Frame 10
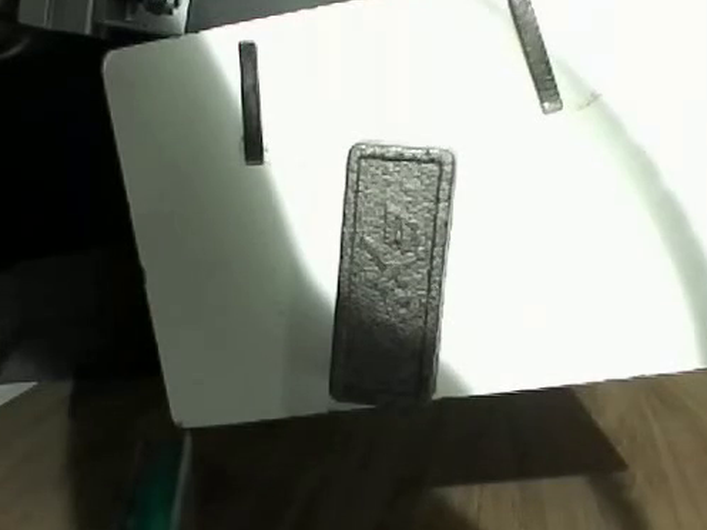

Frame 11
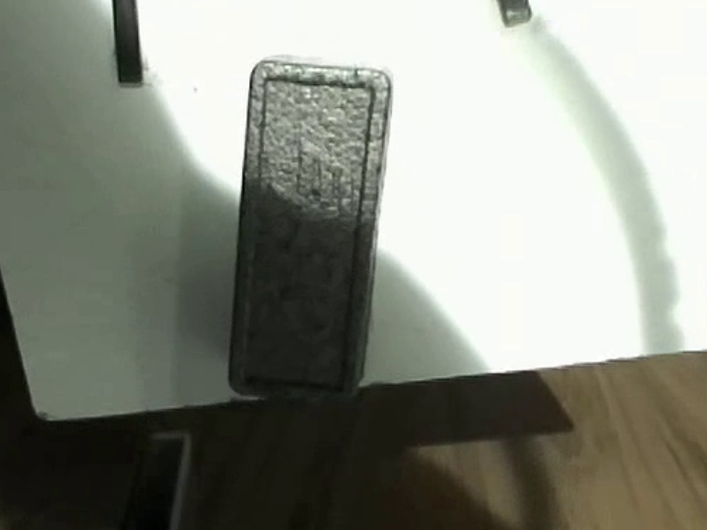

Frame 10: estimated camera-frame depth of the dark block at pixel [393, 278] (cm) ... 51.1
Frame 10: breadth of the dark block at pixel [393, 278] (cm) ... 5.2
